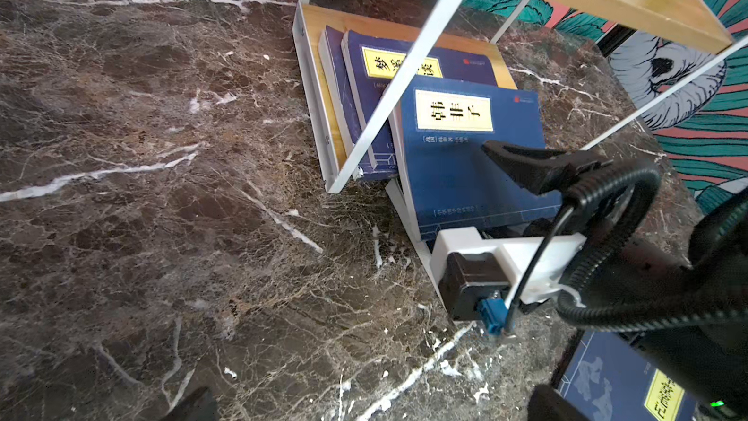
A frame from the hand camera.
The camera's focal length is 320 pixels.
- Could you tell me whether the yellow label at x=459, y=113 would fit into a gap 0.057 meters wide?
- Yep
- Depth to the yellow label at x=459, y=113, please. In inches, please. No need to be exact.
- Around 11 inches.
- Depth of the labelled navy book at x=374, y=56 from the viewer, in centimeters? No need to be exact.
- It's 31 centimeters away.
